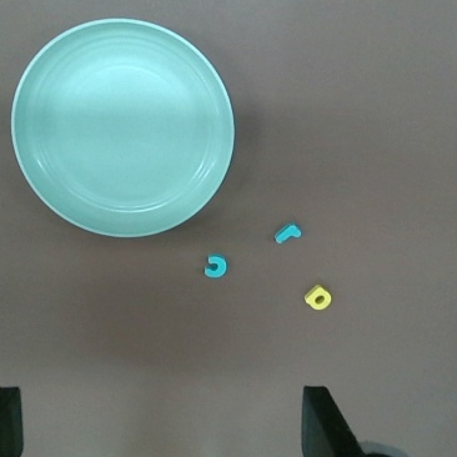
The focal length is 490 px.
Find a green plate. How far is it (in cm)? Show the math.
Pixel: (124, 121)
Edge pixels: (11, 127), (232, 127)
Apparent size = 232 − 11 = 221 px
Real size ≈ 19.6 cm
Depth = focal length × real size ÷ apparent size = 490 × 19.6 ÷ 221 = 43.5 cm
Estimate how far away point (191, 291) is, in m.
0.527
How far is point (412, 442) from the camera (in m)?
0.631
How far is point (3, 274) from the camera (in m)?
0.507
